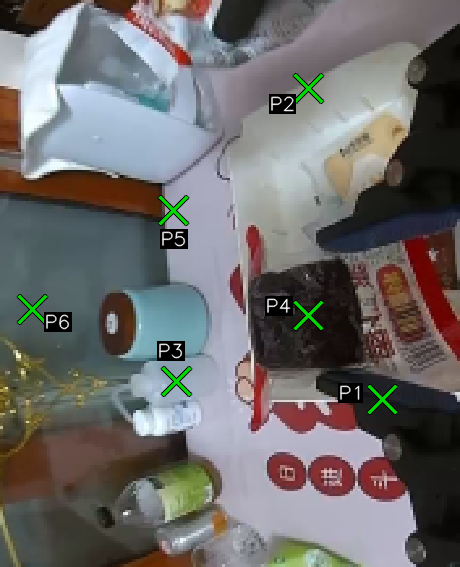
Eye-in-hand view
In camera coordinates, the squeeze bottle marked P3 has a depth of 45 cm.
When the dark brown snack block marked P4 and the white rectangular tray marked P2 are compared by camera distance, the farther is the white rectangular tray.
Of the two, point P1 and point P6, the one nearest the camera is point P1.
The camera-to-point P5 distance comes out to 61 cm.
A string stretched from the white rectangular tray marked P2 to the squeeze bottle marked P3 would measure 39 cm.
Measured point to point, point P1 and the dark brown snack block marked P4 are 5 cm apart.
